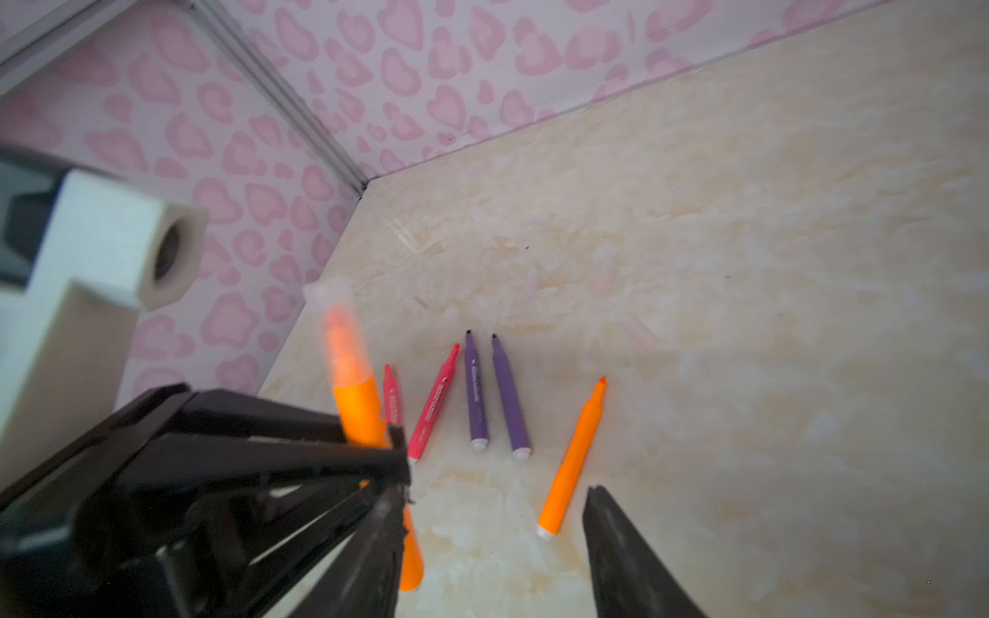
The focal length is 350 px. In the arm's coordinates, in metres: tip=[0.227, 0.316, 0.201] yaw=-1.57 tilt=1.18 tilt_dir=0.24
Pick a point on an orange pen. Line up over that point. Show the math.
Orange pen: pixel (554, 509)
Spot straight below the gripper: (632, 555)
Error right in the image ≈ -0.047 m
Error up in the image ≈ 0.028 m
Image right, in the arm's axes = (cos(yaw), sin(yaw)) = (cos(-1.57), sin(-1.57)) = (0.001, -1.000)
Image up, in the arm's axes = (-sin(yaw), cos(yaw)) = (1.000, 0.001)
Move = error right × image right + error up × image up = -0.047 × (0.001, -1.000) + 0.028 × (1.000, 0.001) = (0.028, 0.047) m
Target = tip + move = (0.227, 0.316) + (0.028, 0.047) = (0.255, 0.363) m
Distance to move = √(0.028² + 0.047²) = 0.055 m
Lined up already (within 0.02 m)? 0.055 ≥ 0.02, so no
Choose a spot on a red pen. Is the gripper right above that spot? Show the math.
Red pen: pixel (424, 428)
Spot straight below the gripper: (632, 555)
Error right in the image ≈ -0.172 m
Error up in the image ≈ 0.105 m
Image right, in the arm's axes = (cos(yaw), sin(yaw)) = (cos(-1.57), sin(-1.57)) = (0.001, -1.000)
Image up, in the arm's axes = (-sin(yaw), cos(yaw)) = (1.000, 0.001)
Move = error right × image right + error up × image up = -0.172 × (0.001, -1.000) + 0.105 × (1.000, 0.001) = (0.105, 0.172) m
Target = tip + move = (0.227, 0.316) + (0.105, 0.172) = (0.332, 0.488) m
Distance to move = √(0.105² + 0.172²) = 0.202 m
Lined up (within 0.02 m)? 0.202 ≥ 0.02, so no
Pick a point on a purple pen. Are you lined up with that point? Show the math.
Purple pen: pixel (502, 370)
Spot straight below the gripper: (632, 555)
Error right in the image ≈ -0.084 m
Error up in the image ≈ 0.144 m
Image right, in the arm's axes = (cos(yaw), sin(yaw)) = (cos(-1.57), sin(-1.57)) = (0.001, -1.000)
Image up, in the arm's axes = (-sin(yaw), cos(yaw)) = (1.000, 0.001)
Move = error right × image right + error up × image up = -0.084 × (0.001, -1.000) + 0.144 × (1.000, 0.001) = (0.144, 0.084) m
Target = tip + move = (0.227, 0.316) + (0.144, 0.084) = (0.371, 0.400) m
Distance to move = √(0.144² + 0.084²) = 0.167 m
Lined up (within 0.02 m)? 0.167 ≥ 0.02, so no
